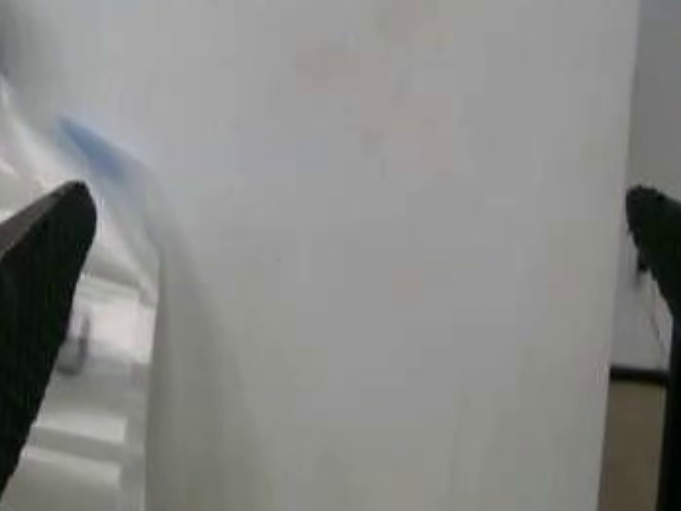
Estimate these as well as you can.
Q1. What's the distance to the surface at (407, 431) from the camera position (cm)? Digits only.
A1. 49.4

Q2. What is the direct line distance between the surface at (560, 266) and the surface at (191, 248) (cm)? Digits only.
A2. 28.0

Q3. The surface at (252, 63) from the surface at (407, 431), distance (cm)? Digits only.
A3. 23.5

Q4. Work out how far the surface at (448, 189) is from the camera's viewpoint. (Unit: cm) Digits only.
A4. 48.6

